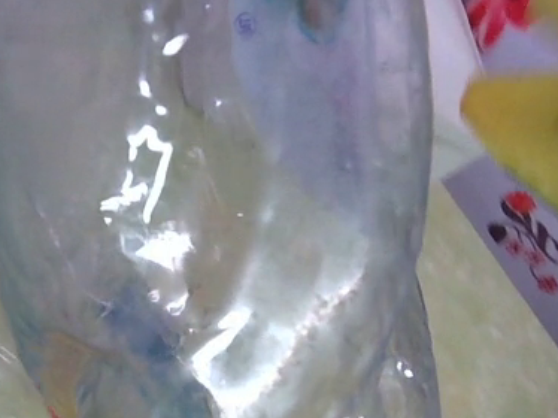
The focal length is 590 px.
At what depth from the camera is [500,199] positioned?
62.5 cm

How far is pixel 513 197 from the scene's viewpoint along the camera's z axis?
0.62 m

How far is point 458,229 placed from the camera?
22.18 inches

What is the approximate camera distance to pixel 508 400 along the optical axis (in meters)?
0.48

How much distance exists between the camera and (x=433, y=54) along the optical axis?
1.584 ft

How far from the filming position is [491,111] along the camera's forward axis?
0.22 metres

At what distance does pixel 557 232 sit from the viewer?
1.981 ft

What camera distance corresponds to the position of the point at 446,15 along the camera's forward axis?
537 mm

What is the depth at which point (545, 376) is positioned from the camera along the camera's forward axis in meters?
0.53
